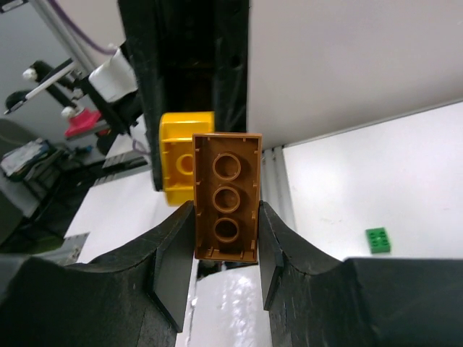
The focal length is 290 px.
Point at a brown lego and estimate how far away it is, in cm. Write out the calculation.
Position in the image: (227, 157)
Endpoints: (227, 133), (227, 260)
Apparent span = 260 − 133 = 127 px
Actual span ≈ 6.0 cm
Depth = focal length × actual span ÷ apparent span = 290 × 6.0 ÷ 127 = 13.7 cm
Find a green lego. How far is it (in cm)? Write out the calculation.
Position in the image: (378, 240)
Endpoints: (375, 229), (381, 252)
Apparent span = √((381 − 375)² + (252 − 229)²) = 24 px
Actual span ≈ 4.2 cm
Depth = focal length × actual span ÷ apparent span = 290 × 4.2 ÷ 24 = 50.8 cm
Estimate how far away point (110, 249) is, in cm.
72.7
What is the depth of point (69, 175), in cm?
282.7
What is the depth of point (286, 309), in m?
0.06
